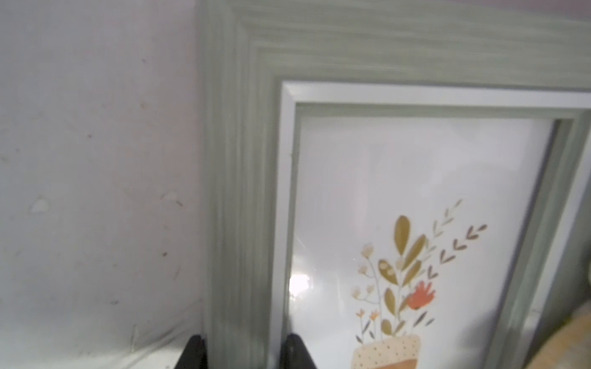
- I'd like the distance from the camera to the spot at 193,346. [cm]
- I'd say 8 cm.
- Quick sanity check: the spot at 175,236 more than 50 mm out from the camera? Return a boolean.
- true
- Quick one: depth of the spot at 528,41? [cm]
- Depth: 9 cm.
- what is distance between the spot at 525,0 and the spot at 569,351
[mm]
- About 119 mm apart.
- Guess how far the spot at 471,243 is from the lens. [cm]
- It's roughly 11 cm from the lens.
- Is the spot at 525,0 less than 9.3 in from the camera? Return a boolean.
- true
